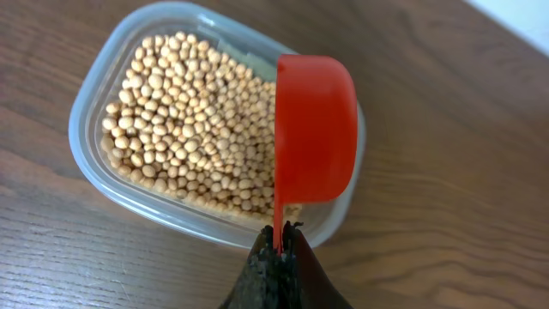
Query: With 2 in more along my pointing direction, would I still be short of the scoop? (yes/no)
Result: no
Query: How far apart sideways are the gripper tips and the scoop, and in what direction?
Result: 0.6 in to the right
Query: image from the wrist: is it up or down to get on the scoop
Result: up
